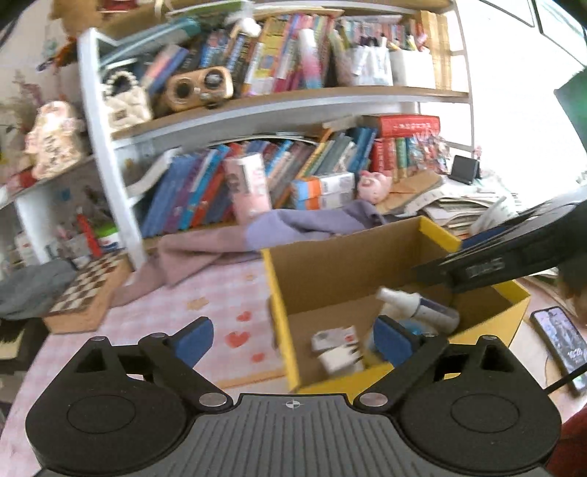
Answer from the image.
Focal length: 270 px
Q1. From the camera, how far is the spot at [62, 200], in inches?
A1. 29 inches

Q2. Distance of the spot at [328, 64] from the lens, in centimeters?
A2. 56 centimeters

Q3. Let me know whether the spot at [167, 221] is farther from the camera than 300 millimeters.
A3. yes

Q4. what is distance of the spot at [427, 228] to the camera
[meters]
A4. 0.36 meters

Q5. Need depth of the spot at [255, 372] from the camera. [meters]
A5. 0.32 meters

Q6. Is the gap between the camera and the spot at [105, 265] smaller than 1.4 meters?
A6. yes

